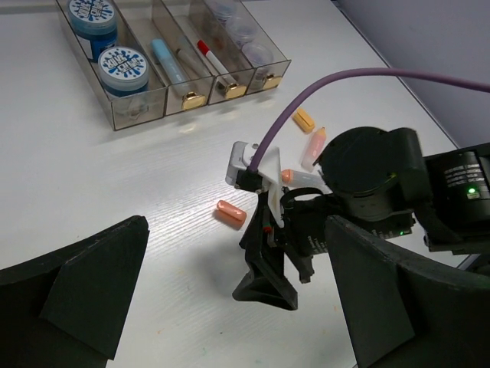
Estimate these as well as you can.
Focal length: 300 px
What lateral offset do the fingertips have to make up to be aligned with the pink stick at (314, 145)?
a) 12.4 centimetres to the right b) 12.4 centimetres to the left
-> a) 12.4 centimetres to the right
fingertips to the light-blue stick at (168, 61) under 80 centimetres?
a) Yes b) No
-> a) Yes
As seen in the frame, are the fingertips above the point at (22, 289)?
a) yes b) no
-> a) yes
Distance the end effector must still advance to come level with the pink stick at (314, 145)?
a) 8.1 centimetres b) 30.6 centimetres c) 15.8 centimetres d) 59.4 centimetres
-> b) 30.6 centimetres
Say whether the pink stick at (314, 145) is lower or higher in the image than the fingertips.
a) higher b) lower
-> a) higher
